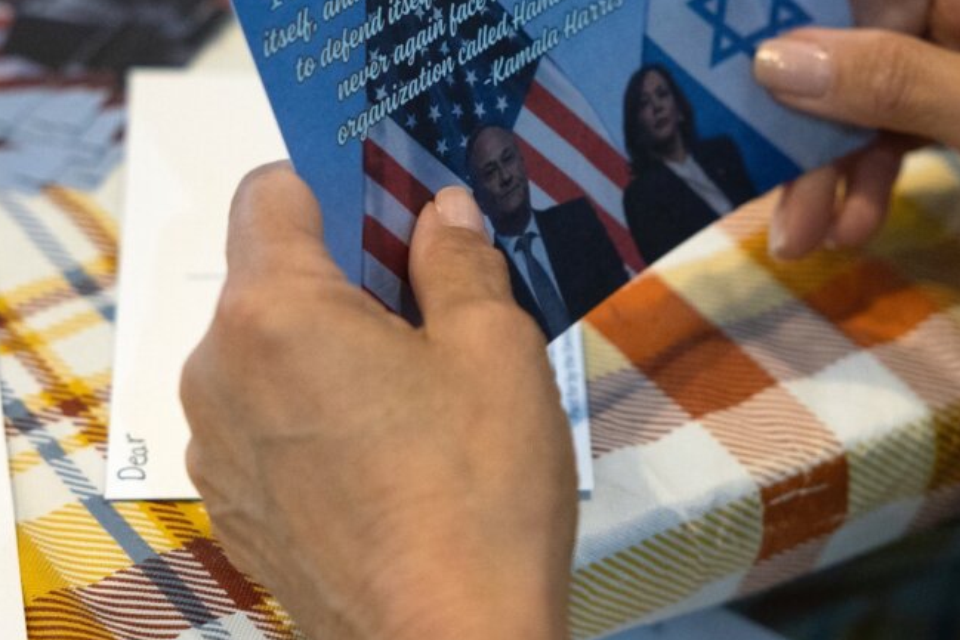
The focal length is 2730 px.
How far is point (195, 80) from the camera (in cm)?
62.8
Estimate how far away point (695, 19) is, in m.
0.567
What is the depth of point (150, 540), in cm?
53.4
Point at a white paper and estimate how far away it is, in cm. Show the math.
Position in the image: (188, 268)
Opposite edges: (135, 73), (195, 494)
Size in the image = √((195 − 135)² + (494 − 73)²) = 425 px
Real size ≈ 9.2 cm
Distance = focal length × real size / size in the image = 2730 × 9.2 / 425 = 59.1 cm
